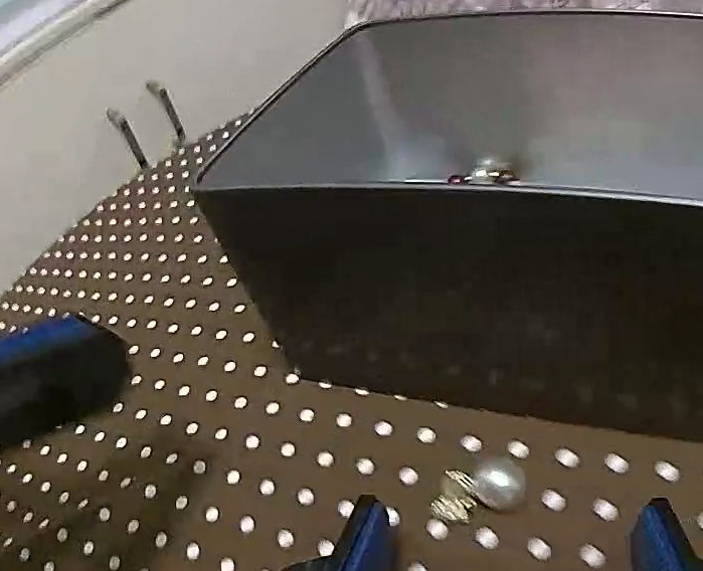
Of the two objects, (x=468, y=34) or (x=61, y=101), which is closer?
(x=468, y=34)

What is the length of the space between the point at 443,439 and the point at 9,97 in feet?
2.203

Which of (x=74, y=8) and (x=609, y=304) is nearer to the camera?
(x=609, y=304)

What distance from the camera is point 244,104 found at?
0.869m

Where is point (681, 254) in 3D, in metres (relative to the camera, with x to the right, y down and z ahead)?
(0.054, -0.006, 0.094)

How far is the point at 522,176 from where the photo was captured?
0.676 ft

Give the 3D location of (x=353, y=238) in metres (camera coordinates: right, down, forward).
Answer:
(0.000, -0.009, 0.127)

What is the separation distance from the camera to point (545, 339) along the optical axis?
122mm

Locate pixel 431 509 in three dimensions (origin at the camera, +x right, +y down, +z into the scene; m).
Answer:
(0.017, 0.049, 0.131)

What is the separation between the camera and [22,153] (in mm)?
636

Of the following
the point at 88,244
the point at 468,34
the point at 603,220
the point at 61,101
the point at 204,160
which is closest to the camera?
the point at 603,220

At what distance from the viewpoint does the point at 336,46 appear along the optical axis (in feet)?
0.593

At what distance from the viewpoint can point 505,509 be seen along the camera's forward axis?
12.5cm

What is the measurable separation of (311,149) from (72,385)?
9.3cm

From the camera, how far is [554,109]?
7.16 inches

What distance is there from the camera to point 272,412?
0.169 metres

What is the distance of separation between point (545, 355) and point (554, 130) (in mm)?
92

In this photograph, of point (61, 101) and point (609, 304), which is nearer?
point (609, 304)

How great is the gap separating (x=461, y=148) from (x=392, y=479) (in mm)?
118

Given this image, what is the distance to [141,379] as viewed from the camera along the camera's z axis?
7.75 inches

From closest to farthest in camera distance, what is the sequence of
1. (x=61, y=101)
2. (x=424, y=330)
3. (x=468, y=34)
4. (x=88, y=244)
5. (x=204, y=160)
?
(x=424, y=330) < (x=468, y=34) < (x=88, y=244) < (x=204, y=160) < (x=61, y=101)

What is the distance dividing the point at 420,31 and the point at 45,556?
190 millimetres

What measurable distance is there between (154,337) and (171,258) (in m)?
0.044
